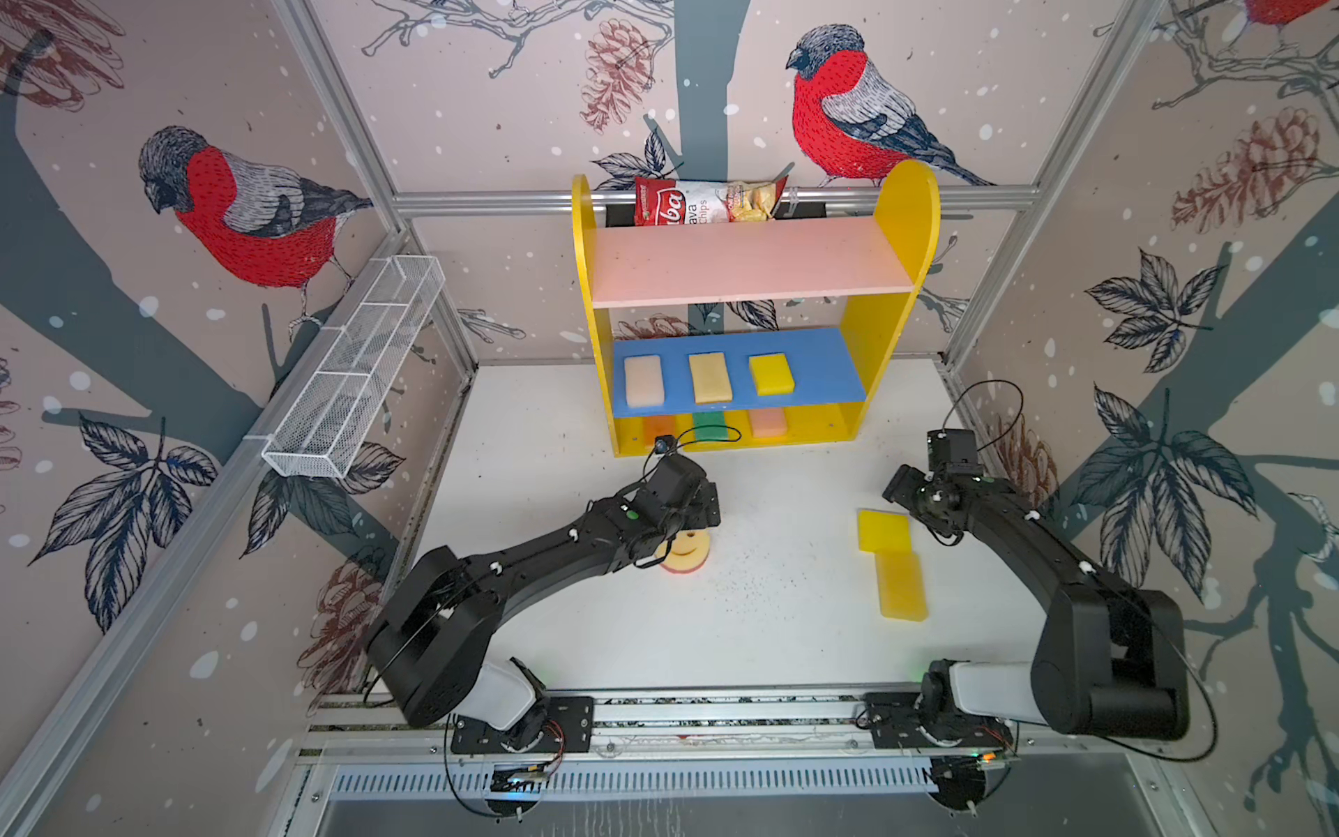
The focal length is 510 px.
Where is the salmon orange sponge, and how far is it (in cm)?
(766, 423), 106.7 cm
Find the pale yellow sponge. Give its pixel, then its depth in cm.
(712, 382), 98.0 cm
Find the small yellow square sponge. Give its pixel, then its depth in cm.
(772, 373), 99.7 cm
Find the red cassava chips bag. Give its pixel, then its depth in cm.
(657, 201), 87.9 cm
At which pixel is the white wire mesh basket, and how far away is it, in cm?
(330, 421), 72.5 cm
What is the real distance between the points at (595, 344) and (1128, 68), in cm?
91.7
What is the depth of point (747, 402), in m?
0.98
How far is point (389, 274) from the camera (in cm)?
90.8
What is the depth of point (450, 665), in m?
0.42
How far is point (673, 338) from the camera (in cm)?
123.0
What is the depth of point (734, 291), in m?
0.76
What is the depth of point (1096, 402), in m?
0.83
